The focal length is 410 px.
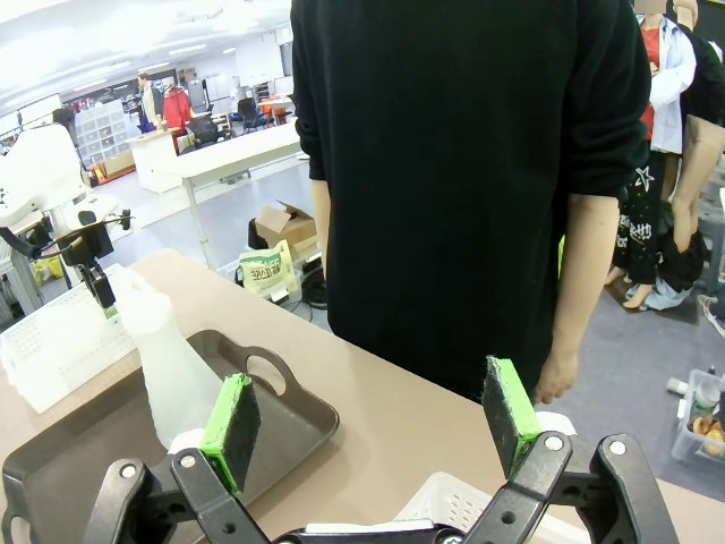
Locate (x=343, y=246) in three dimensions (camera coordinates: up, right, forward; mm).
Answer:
(47, -26, 527)

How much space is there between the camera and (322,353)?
54.2 cm

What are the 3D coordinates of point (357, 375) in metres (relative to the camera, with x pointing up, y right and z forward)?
(-0.114, -0.008, 0.497)

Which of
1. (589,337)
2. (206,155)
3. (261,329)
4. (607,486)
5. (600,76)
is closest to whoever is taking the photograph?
(607,486)

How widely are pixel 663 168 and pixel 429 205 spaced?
1825mm

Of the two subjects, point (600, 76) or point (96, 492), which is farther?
point (96, 492)

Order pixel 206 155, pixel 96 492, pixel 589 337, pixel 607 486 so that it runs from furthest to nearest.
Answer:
pixel 206 155, pixel 589 337, pixel 96 492, pixel 607 486

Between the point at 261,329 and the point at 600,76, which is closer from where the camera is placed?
the point at 600,76

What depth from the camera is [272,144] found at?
1.982m

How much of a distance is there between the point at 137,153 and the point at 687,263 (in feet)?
18.835

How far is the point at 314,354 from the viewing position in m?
0.541

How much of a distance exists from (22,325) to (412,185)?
68.9 cm

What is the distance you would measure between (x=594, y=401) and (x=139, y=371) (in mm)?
1527

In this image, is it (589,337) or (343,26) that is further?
(589,337)

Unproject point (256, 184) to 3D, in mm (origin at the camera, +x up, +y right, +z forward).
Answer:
(1133, -1227, 4494)

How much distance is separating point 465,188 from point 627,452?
34.4cm

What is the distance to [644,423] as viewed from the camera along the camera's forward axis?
4.015ft

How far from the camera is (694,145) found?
1298 mm

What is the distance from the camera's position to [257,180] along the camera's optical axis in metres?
4.608

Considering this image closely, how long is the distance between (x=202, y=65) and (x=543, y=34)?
6.429 meters

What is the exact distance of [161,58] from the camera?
5.010 metres

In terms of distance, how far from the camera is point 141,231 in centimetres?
358.0

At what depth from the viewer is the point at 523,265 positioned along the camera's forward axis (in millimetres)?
417
